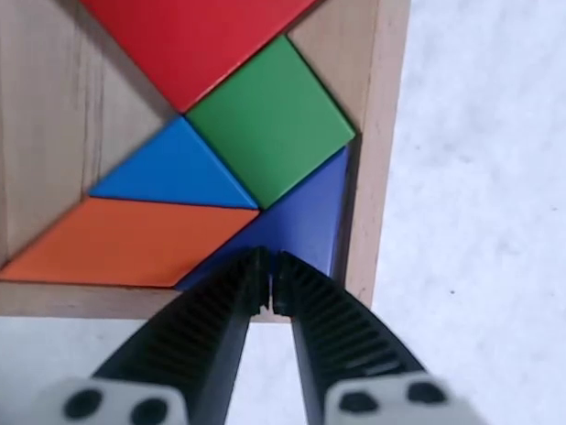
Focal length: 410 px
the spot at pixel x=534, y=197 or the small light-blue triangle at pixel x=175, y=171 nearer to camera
the small light-blue triangle at pixel x=175, y=171
